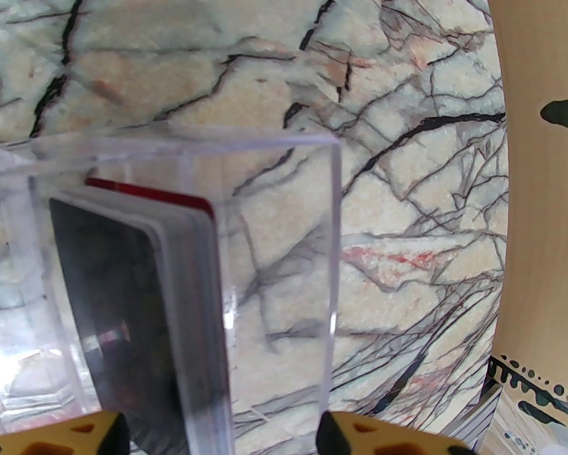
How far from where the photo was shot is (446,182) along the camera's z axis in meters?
0.207

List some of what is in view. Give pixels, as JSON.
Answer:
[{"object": "clear box", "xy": [277, 251]}]

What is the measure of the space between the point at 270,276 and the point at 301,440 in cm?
11.8

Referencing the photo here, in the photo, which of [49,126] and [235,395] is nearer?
[49,126]

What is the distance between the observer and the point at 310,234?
171mm

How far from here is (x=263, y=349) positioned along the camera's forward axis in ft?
0.581

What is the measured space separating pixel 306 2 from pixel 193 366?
0.136 meters

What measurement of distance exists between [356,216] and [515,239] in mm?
218

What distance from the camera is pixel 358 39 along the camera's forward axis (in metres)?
0.157

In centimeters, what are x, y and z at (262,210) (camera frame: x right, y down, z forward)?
(-0.8, -0.7, 15.7)

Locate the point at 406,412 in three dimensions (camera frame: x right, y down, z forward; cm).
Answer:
(9.4, 13.6, 26.1)

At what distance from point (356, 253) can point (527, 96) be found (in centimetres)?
20.2

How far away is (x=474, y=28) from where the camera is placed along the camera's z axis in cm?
19.2

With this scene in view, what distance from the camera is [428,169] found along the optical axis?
0.645ft

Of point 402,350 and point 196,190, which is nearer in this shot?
point 196,190

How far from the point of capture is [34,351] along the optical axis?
0.127m

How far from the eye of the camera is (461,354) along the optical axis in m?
0.275

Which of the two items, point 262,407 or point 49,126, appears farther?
point 262,407
